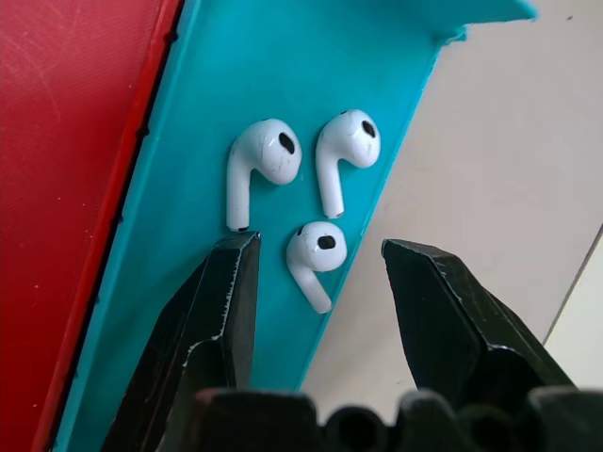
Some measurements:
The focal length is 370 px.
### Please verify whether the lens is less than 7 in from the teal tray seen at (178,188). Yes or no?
yes

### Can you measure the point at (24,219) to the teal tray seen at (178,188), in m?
0.032 m

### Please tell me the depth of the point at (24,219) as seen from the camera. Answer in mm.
78 mm

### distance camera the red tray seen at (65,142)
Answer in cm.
7.8 cm

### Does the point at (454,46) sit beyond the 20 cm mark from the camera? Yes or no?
no

